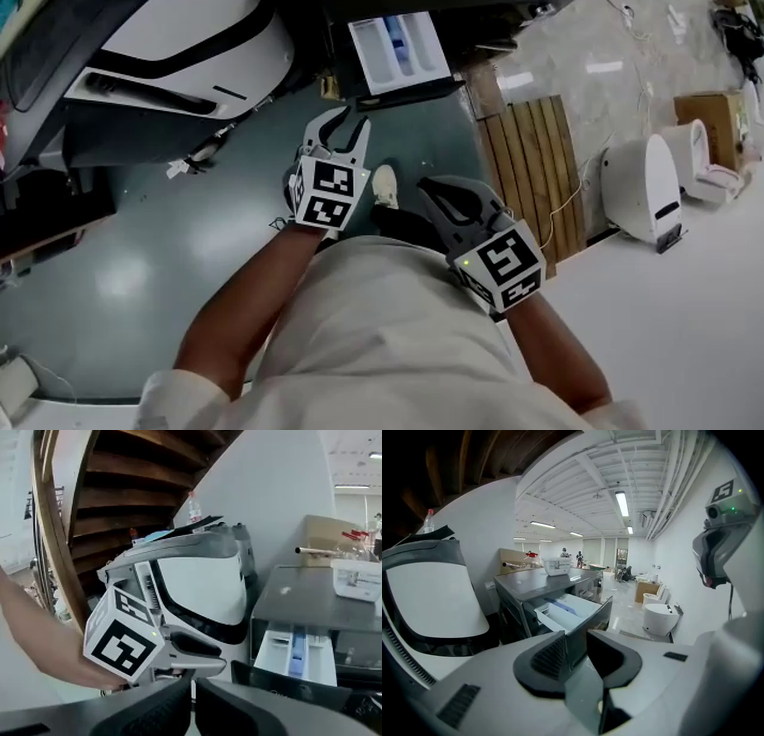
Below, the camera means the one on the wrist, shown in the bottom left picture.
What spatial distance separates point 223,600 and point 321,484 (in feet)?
5.06

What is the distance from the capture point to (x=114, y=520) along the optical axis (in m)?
1.43

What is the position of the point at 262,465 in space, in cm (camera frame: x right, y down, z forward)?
(66.6, -113.6, 131.7)

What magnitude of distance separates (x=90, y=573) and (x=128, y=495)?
0.86 metres

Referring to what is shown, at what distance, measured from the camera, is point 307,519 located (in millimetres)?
1281

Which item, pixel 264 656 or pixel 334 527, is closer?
pixel 264 656

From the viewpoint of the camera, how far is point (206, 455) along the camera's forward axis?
1.49m

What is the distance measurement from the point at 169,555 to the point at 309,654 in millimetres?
526

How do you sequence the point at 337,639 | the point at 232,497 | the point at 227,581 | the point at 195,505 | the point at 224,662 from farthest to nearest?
the point at 232,497, the point at 195,505, the point at 227,581, the point at 337,639, the point at 224,662

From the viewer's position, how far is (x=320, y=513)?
123.3cm

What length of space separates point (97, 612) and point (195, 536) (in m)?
0.51

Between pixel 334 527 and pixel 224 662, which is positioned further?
pixel 334 527

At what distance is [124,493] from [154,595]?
1.09m

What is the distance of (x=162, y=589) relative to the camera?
0.63 m

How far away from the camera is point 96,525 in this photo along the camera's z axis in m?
1.27

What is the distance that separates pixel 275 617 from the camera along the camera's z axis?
13.97 inches

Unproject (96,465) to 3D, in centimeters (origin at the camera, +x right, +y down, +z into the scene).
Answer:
(-57.8, -73.7, 82.7)

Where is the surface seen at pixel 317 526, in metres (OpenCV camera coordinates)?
(1.133, -0.539, 1.224)

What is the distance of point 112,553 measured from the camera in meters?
1.69

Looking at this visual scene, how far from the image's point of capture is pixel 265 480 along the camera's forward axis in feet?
4.46

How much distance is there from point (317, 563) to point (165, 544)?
870 mm

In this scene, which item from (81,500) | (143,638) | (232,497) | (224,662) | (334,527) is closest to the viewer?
(143,638)

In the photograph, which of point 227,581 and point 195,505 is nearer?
point 227,581
